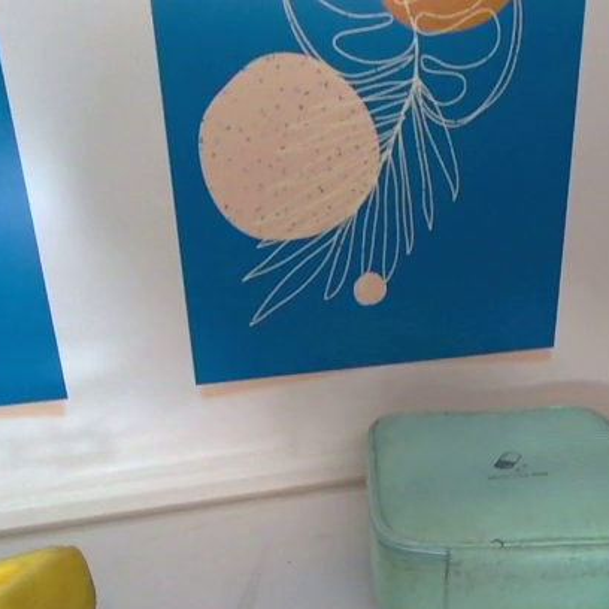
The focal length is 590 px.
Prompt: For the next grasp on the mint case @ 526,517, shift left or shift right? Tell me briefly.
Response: The mint case @ 526,517 lies to the gripper's right.

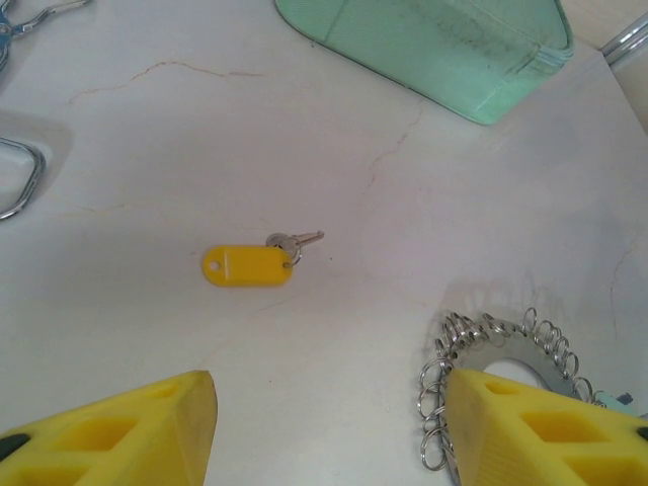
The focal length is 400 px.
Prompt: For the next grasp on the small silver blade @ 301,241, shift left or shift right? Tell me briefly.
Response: The small silver blade @ 301,241 lies to the gripper's left.

